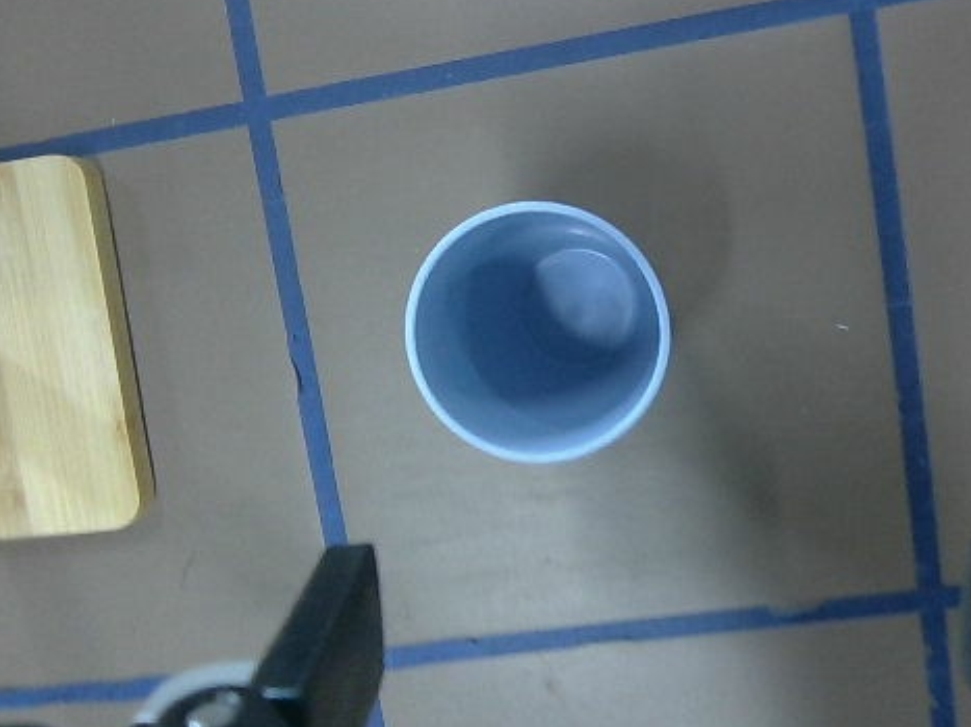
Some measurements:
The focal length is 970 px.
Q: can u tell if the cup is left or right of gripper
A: Easy: left.
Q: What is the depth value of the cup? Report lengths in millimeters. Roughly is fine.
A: About 387 mm.
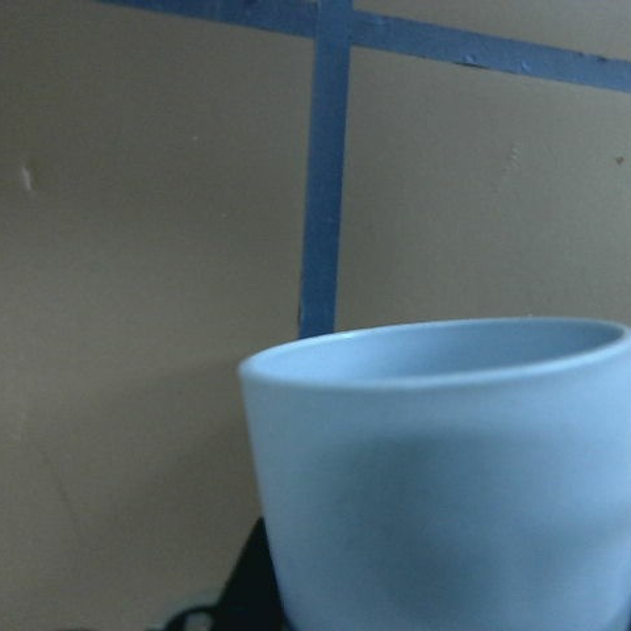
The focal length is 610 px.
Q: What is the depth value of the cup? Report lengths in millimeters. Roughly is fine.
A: About 107 mm.
